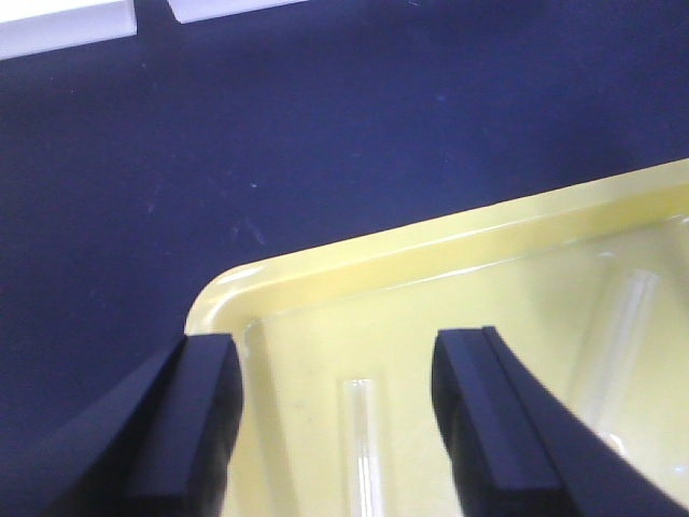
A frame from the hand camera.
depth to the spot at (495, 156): 0.331 meters
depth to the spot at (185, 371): 0.097 meters
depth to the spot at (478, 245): 0.290 meters
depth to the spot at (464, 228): 0.281 meters
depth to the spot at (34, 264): 0.311 meters
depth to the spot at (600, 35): 0.367 meters
